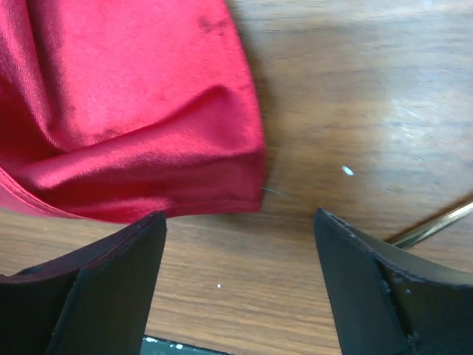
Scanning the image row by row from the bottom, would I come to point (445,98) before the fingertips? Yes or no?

No.

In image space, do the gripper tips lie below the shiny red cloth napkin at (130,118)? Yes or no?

Yes.

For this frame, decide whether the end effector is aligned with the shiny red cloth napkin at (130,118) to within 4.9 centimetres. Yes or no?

No.

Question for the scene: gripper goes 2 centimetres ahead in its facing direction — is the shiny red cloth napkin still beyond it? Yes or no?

Yes.

